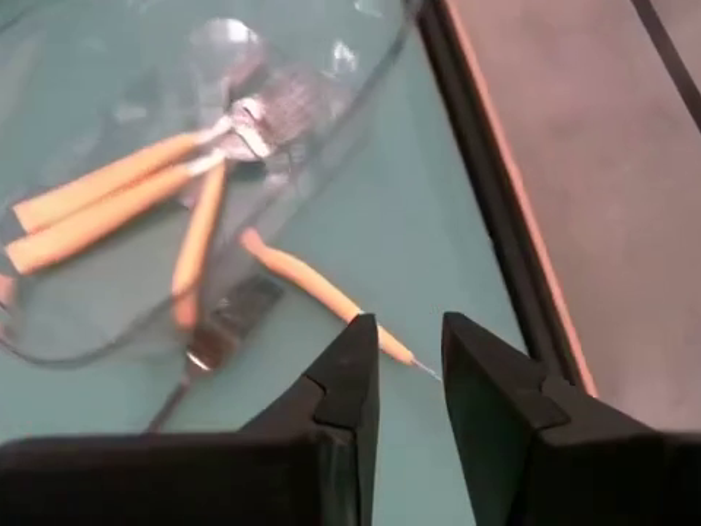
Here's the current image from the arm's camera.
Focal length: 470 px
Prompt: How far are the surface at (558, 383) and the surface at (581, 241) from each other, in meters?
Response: 1.358 meters

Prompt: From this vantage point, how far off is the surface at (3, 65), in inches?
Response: 12.8 inches

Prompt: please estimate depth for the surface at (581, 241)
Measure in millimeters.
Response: 1284 millimeters

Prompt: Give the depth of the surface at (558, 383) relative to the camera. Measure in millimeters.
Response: 70 millimeters

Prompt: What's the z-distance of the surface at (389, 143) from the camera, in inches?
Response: 13.2 inches

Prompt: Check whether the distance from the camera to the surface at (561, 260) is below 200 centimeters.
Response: yep

